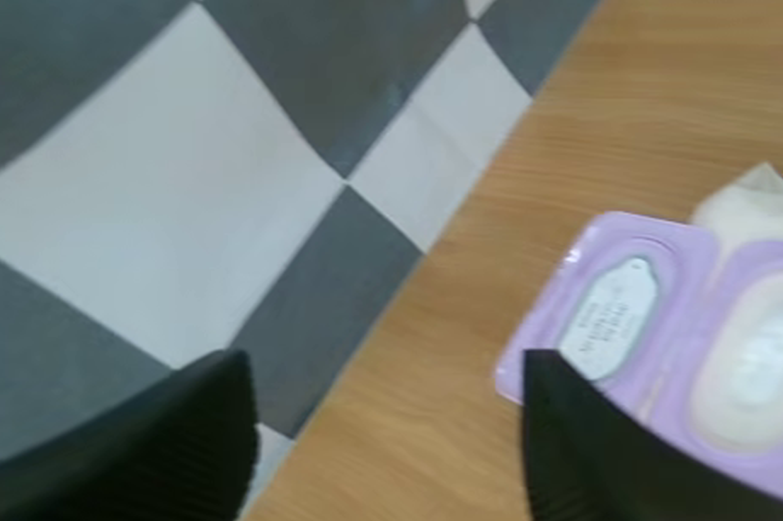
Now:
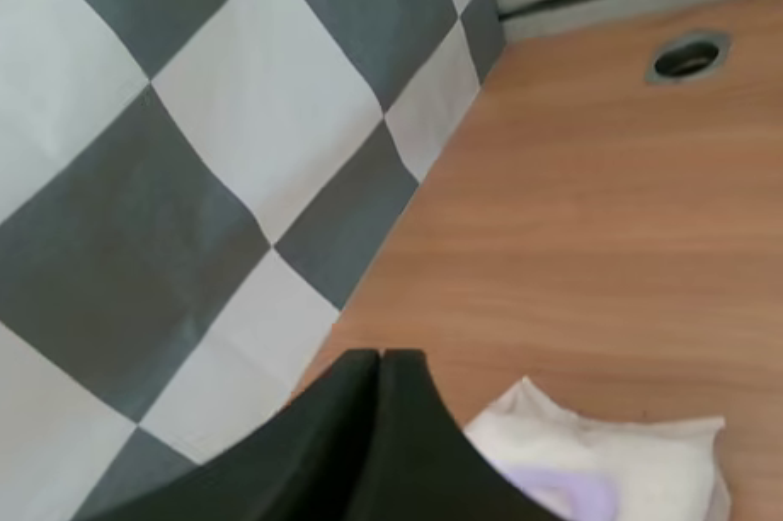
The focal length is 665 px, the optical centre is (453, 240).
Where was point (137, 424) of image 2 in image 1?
[345, 181]
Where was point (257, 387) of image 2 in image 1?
[452, 163]
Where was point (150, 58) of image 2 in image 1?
out of view
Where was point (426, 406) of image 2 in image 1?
on the gripper
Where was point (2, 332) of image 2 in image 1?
[242, 67]
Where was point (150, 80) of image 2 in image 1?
out of view
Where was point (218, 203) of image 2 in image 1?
out of view
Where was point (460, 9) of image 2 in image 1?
out of view
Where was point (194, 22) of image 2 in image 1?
out of view
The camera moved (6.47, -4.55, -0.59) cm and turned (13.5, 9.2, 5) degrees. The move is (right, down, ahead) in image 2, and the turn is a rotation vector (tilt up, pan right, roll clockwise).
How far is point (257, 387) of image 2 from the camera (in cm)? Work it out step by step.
Match in image 1: (452, 163)
Lens distortion: small
Without the rotation = (452, 163) rotated by (-13.5, -9.2, -5) degrees = (344, 326)
Disparity in x = 344 − 257 = 87 px
Pixels from centre = 344 − 453 = -109 px
Depth = (focal length × move right − pixels from centre × move ahead) ÷ disparity = (665 × 6.47 − (-109) × (-0.59)) ÷ 87 = (4302.55 − 64.31) ÷ 87 = 4238.24 ÷ 87 = 48.7 cm
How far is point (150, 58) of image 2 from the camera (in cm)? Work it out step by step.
Match in image 1: out of view, so can't triangulate
Estimated depth ≈ 40.5 cm
